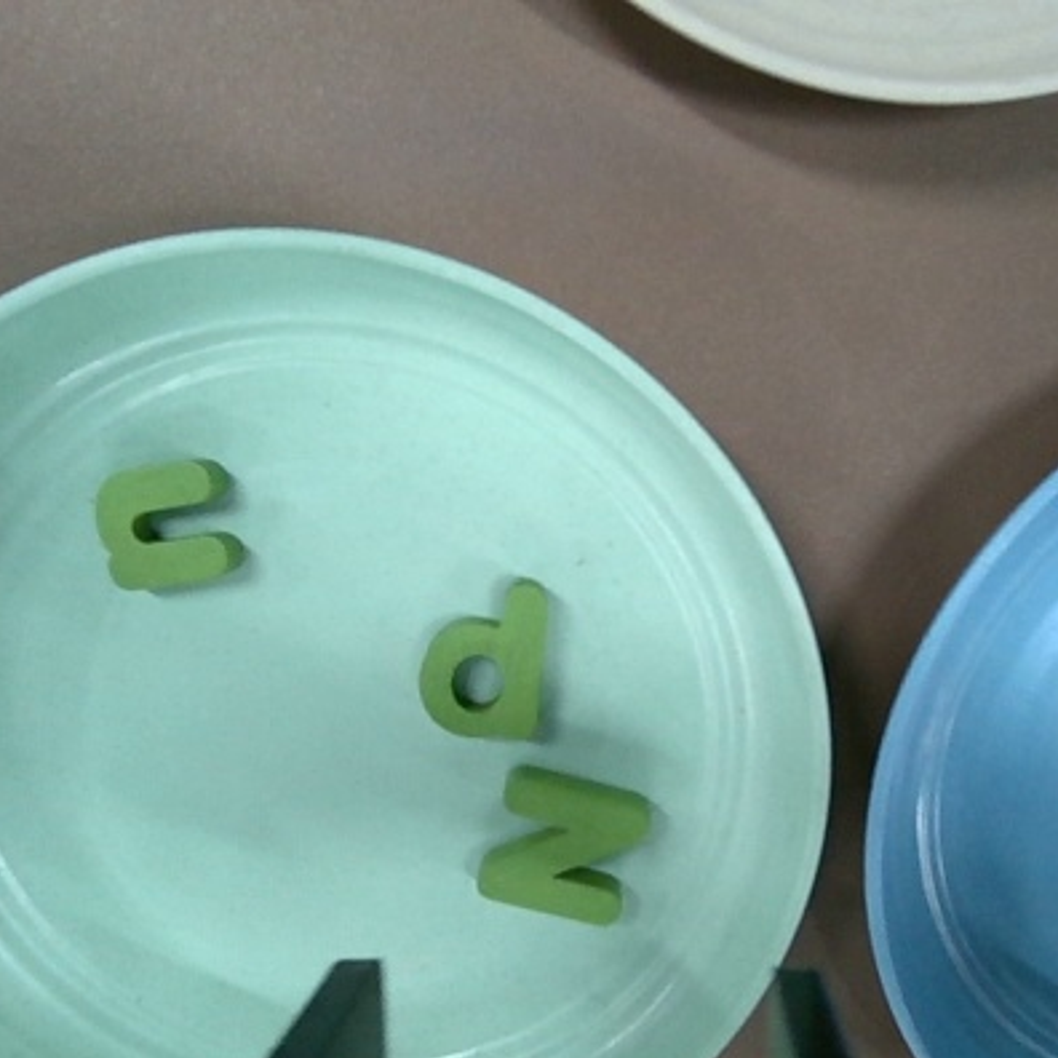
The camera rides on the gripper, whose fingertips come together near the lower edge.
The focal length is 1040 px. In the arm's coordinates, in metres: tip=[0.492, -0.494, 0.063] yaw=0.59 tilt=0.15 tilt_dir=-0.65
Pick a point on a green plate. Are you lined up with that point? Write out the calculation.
Green plate: pixel (94, 816)
Spot straight below the gripper: (578, 892)
Gap right in the picture ≈ -0.101 m
Gap up in the picture ≈ 0.016 m
Picture right, in the arm's axes = (cos(yaw), sin(yaw)) = (cos(0.59), sin(0.59)) = (0.831, 0.556)
Picture up, in the arm's axes = (-sin(yaw), cos(yaw)) = (-0.556, 0.831)
Move = gap right × picture right + gap up × picture up = -0.101 × (0.831, 0.556) + 0.016 × (-0.556, 0.831) = (-0.093, -0.043) m
New position = tip + move = (0.492, -0.494) + (-0.093, -0.043) = (0.399, -0.537) m
Length of the move = √((-0.093)² + (-0.043)²) = 0.102 m
Lined up (within 0.02 m)? 0.102 ≥ 0.02, so no
